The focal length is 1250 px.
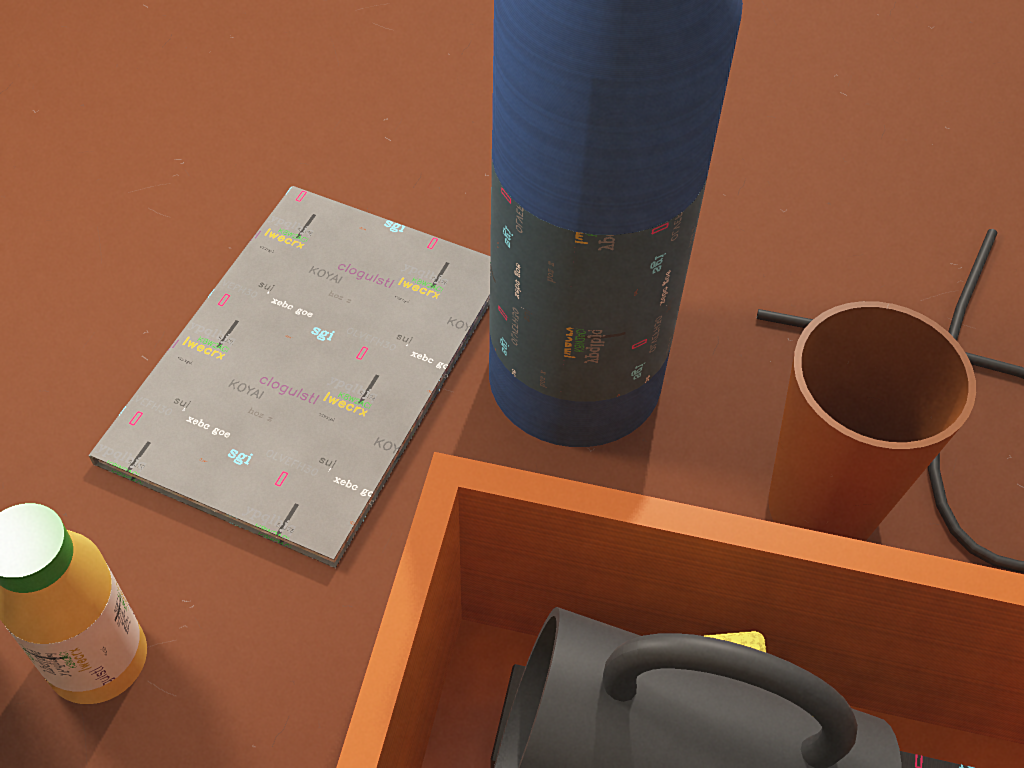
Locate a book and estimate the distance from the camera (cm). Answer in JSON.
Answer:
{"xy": [303, 374], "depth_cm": 61.8}

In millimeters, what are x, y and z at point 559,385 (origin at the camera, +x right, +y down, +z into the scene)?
(22, 1, 567)

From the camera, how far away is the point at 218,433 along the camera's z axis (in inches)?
23.51

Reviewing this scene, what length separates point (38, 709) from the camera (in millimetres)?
528

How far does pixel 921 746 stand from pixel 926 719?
0.01 metres

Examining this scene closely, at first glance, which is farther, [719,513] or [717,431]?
[717,431]

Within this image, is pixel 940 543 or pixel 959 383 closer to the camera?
pixel 959 383

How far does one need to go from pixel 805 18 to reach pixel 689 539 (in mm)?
466

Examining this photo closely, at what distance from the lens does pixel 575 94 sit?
0.43 metres

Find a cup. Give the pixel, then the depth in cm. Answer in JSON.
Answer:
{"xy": [873, 396], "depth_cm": 56.0}

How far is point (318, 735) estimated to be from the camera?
524 millimetres

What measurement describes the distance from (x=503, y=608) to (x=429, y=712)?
0.06 meters

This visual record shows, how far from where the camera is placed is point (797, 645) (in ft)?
1.64

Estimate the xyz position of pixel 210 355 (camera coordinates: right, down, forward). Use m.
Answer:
(-0.150, -0.014, 0.623)

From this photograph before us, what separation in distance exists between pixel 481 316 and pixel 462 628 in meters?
0.17

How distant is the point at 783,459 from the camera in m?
0.55

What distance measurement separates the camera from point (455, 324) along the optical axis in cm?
63.7

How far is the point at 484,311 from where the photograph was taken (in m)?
0.65

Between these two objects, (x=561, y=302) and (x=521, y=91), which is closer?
(x=521, y=91)
